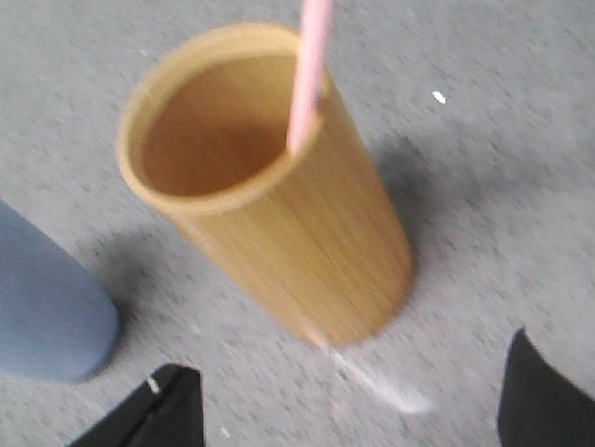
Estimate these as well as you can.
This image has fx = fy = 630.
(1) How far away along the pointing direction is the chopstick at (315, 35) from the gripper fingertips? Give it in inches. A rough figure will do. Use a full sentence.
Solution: The forward distance from the fingertips along the gripper's axis to the chopstick at (315, 35) is 4 in.
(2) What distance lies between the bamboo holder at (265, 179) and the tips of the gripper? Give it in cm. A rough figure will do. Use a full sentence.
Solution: Measured at the fingertips, my distance to the bamboo holder at (265, 179) is 10 cm.
